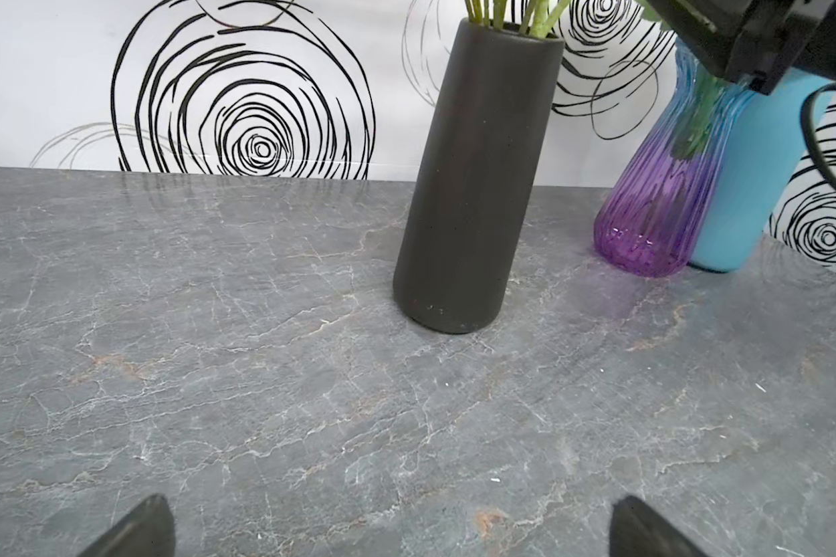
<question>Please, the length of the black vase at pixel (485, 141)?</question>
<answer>205 mm</answer>
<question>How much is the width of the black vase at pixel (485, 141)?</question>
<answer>79 mm</answer>
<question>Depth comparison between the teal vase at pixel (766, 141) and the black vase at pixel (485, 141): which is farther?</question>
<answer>The teal vase</answer>
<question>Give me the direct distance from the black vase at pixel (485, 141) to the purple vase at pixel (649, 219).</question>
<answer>295 mm</answer>
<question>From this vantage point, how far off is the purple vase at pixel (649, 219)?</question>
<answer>487 mm</answer>
